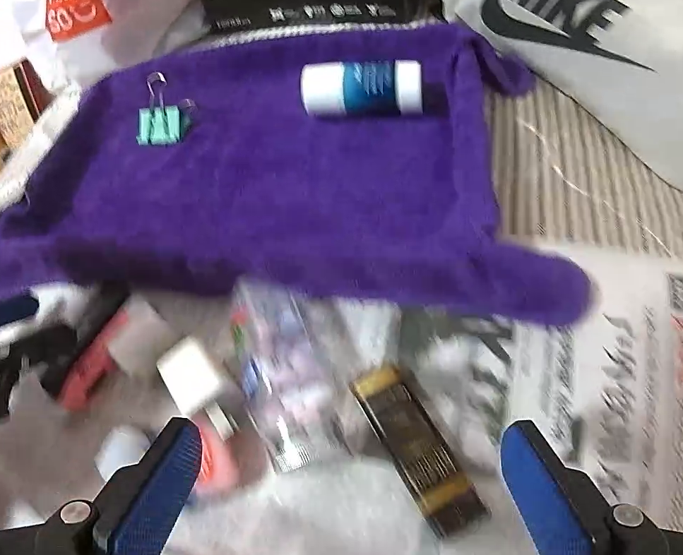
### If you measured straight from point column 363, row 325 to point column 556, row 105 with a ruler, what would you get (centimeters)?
22.1

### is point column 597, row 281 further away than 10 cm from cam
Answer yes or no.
yes

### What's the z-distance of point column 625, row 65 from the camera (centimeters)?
19.7

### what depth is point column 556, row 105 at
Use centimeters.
27.3

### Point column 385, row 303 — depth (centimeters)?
21.0

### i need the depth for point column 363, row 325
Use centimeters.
20.6

